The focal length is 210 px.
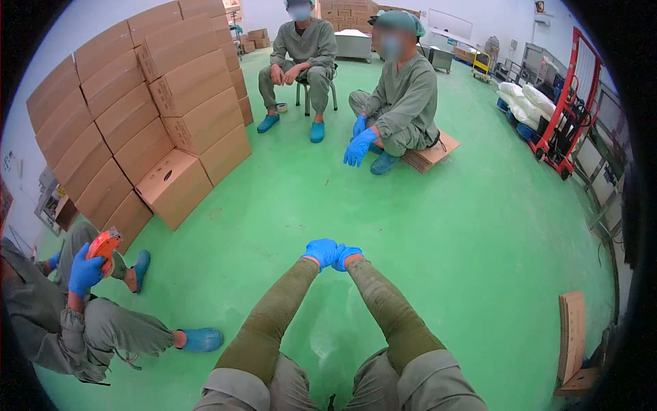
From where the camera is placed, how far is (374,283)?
419 mm

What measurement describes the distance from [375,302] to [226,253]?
0.774 meters

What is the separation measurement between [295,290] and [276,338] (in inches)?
4.36

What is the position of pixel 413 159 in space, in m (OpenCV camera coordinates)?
(0.585, -0.331, 1.145)

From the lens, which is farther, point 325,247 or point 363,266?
point 325,247

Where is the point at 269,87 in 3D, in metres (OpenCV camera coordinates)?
(-0.345, -0.925, 1.311)

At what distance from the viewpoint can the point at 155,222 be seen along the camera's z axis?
1.028 meters

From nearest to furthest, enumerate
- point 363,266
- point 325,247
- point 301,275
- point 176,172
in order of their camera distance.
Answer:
point 301,275 → point 363,266 → point 325,247 → point 176,172

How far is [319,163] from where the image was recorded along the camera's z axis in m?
1.273

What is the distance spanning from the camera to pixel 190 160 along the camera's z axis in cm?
96.6

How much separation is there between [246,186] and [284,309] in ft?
3.148

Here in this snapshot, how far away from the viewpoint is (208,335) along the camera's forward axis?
0.661m

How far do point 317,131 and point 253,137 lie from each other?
512 millimetres

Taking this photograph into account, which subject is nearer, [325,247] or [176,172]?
[325,247]

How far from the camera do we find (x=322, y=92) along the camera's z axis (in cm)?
117.1

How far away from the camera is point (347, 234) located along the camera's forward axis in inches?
39.09

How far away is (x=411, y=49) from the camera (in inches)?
28.20

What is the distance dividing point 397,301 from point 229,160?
3.940 feet

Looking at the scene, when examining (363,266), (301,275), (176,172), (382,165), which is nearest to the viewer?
(301,275)

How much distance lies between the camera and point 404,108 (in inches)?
30.11

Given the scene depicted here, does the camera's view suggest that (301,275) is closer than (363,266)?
Yes

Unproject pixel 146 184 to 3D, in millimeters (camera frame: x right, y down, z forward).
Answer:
(-976, -172, 902)

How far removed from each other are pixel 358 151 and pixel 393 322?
713 mm
